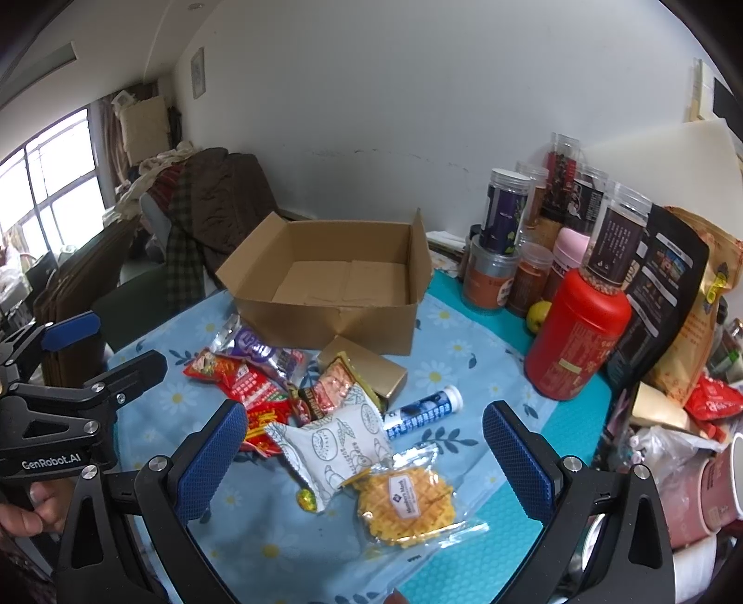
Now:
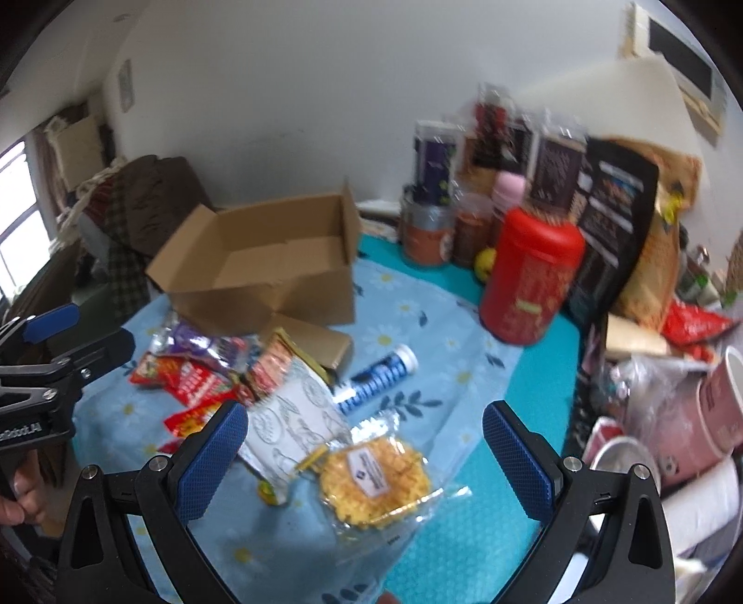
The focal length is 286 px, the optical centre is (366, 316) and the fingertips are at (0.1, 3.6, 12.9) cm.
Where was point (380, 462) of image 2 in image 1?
[415, 490]
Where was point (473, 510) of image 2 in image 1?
[485, 543]
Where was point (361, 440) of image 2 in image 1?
[402, 467]
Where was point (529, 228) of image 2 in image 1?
[583, 296]
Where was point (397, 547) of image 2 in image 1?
[414, 564]
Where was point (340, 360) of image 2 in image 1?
[393, 390]
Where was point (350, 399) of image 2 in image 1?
[397, 428]
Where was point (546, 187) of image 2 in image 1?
[605, 258]
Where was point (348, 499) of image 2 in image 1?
[383, 518]
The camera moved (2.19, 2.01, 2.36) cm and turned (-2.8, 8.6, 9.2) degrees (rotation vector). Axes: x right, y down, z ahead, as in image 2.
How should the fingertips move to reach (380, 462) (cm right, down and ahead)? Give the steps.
In image 1: (415, 490)
Lens distortion: too large to triangulate
Estimated depth ≈ 19.7 cm
Right of the camera ≈ 1.0 cm
Down from the camera ≈ 11.1 cm
Offset = (right, down, depth) − fingertips = (1.0, 11.1, 19.7) − (0.1, 3.6, 12.9) = (0.9, 7.5, 6.8) cm
Between the fingers? no
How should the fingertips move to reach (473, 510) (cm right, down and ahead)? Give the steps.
In image 1: (485, 543)
Lens distortion: too large to triangulate
Estimated depth ≈ 18.4 cm
Right of the camera ≈ 8.8 cm
Down from the camera ≈ 15.9 cm
Offset = (right, down, depth) − fingertips = (8.8, 15.9, 18.4) − (0.1, 3.6, 12.9) = (8.7, 12.3, 5.5) cm
Between the fingers? no
